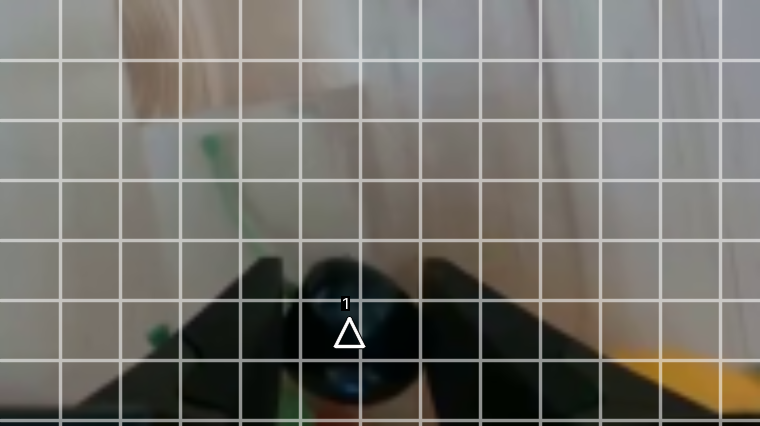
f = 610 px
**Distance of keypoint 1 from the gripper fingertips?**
Approx. 1.4 centimeters.

